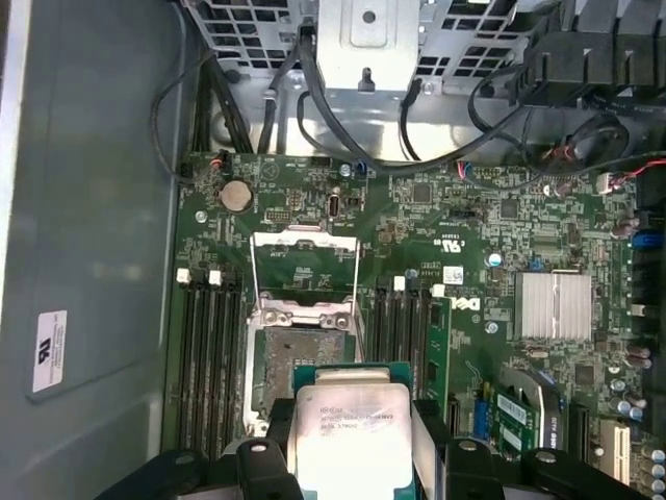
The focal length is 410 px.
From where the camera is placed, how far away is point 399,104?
0.955ft

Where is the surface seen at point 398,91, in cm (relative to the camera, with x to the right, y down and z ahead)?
(3.2, -7.8, 19.7)

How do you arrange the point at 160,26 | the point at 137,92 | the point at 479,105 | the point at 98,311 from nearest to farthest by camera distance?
1. the point at 98,311
2. the point at 137,92
3. the point at 160,26
4. the point at 479,105

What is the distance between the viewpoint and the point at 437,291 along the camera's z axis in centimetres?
24.9

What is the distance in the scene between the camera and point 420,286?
0.252m

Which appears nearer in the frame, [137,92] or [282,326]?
[137,92]

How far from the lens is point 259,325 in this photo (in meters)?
0.268

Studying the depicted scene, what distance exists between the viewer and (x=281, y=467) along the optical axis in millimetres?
98

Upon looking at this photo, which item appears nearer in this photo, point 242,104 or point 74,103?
point 74,103

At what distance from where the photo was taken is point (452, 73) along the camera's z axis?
0.280 metres

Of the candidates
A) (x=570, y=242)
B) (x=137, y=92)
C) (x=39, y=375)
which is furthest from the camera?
(x=570, y=242)

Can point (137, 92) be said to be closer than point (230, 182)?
Yes

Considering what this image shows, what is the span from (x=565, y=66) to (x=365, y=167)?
119mm

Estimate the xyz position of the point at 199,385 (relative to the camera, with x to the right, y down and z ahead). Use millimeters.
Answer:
(-85, 85, 266)

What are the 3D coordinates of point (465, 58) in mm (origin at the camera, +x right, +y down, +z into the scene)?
(86, -125, 262)

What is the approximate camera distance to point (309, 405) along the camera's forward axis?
156 millimetres

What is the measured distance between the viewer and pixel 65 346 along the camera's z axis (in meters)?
0.171

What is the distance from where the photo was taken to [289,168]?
0.277m

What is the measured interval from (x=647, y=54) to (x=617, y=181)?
0.289ft

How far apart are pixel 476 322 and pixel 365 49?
0.581ft

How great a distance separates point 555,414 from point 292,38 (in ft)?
0.826

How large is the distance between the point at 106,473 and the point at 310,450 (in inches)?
5.13

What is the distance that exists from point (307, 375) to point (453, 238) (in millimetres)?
155
